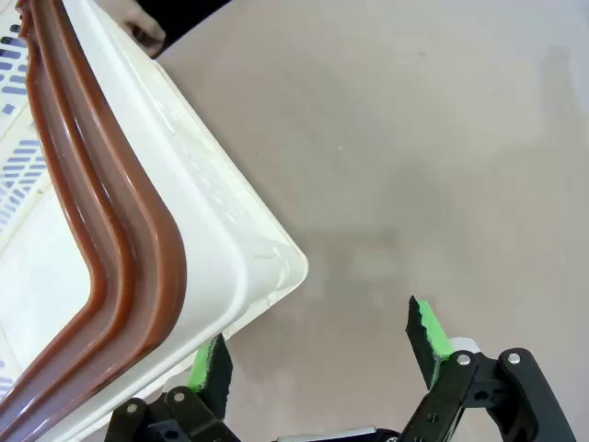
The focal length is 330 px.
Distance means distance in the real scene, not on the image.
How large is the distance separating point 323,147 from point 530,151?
180mm

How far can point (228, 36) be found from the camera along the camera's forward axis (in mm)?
289

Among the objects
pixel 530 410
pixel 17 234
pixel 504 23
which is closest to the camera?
pixel 530 410

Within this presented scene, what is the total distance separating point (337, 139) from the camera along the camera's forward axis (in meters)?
0.259

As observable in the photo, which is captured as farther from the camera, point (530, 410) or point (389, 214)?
point (389, 214)

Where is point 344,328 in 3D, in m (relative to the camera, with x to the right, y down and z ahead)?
(0.037, 0.076, 0.241)

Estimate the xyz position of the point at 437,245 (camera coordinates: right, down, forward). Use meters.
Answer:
(0.107, 0.014, 0.236)

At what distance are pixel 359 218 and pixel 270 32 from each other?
0.196 m

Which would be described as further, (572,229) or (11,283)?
(11,283)

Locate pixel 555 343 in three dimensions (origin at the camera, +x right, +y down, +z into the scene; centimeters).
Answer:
(21.9, 9.7, 20.7)

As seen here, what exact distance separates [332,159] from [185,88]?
16.0cm

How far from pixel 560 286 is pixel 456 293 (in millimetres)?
100

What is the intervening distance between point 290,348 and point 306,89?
212mm

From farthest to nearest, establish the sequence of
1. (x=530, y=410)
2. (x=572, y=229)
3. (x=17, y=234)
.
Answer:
1. (x=17, y=234)
2. (x=572, y=229)
3. (x=530, y=410)

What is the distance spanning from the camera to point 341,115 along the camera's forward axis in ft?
0.854

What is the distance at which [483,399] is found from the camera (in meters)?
0.081

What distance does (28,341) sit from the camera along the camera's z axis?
0.289 m

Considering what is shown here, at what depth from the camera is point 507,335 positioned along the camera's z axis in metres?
0.217

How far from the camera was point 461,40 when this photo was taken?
250mm

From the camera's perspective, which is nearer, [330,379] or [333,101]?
[330,379]

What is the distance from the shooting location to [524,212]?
0.226 m

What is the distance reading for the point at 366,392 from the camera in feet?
0.762

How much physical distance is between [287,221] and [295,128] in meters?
0.077
